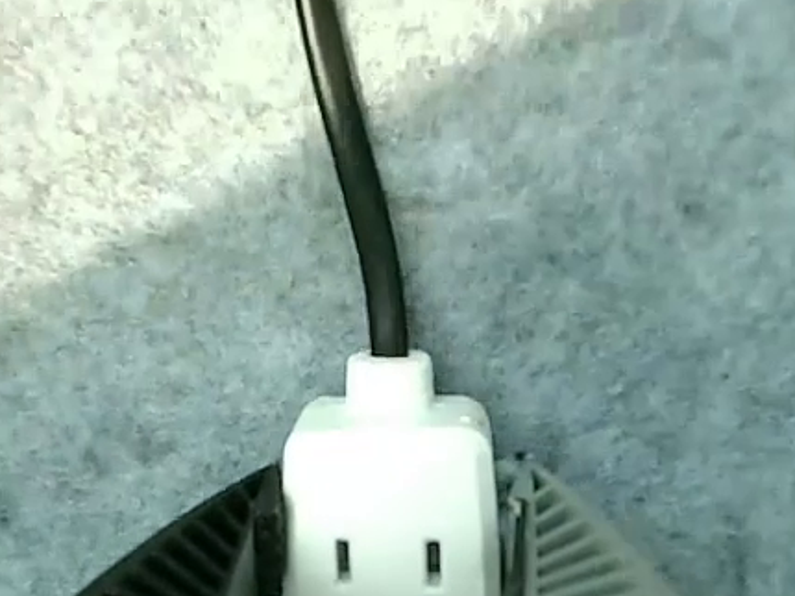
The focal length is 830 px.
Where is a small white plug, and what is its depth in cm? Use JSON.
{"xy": [392, 585], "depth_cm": 11.3}
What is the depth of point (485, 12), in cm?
10.3
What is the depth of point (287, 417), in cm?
12.7
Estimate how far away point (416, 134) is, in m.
0.110
